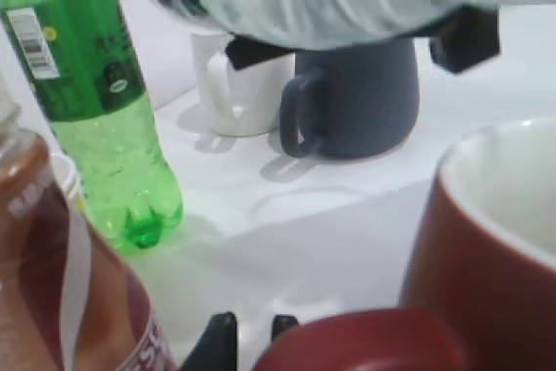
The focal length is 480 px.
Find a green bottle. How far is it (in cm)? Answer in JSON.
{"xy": [73, 46], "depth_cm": 23.7}
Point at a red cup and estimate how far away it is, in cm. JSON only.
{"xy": [463, 357], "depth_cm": 6.6}
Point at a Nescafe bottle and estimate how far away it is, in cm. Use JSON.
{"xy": [71, 347], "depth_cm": 14.1}
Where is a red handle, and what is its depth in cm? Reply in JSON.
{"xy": [330, 362], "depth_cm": 6.6}
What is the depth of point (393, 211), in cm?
29.6
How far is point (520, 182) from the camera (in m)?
0.095
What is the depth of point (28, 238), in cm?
12.9
